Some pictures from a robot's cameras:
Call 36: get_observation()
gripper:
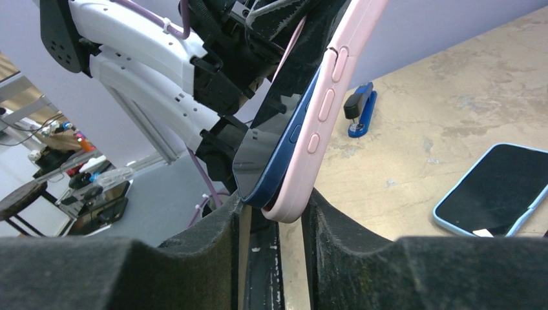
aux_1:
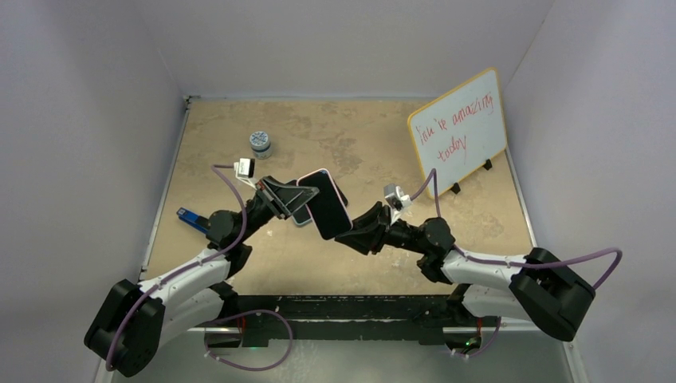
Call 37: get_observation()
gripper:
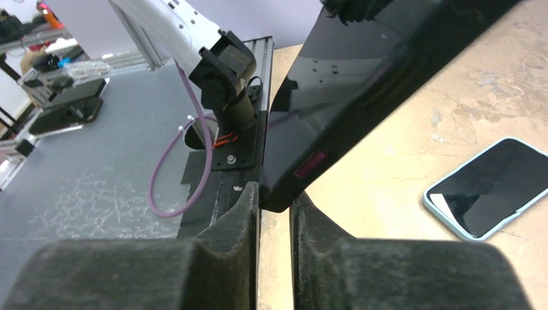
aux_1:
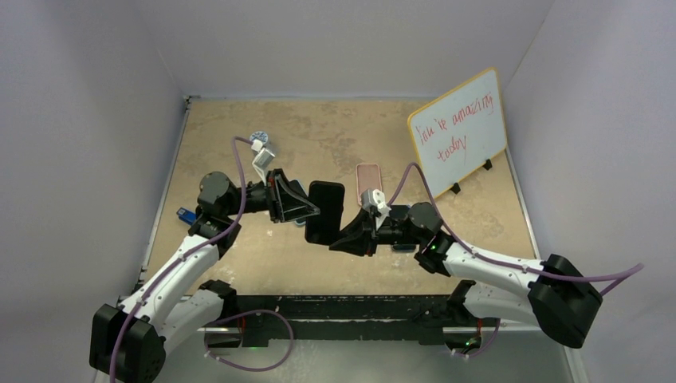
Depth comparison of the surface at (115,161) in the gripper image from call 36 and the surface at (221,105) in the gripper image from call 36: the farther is the surface at (115,161) in the gripper image from call 36.
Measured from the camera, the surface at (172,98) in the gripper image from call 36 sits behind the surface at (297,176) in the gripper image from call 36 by 0.308 metres.
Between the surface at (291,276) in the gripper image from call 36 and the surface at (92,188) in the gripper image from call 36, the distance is 0.750 metres.
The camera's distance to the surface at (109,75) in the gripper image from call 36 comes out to 0.404 metres.
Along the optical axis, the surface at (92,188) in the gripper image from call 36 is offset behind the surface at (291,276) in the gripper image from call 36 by 0.475 metres.
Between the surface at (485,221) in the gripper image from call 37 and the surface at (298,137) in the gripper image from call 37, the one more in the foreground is the surface at (298,137) in the gripper image from call 37.
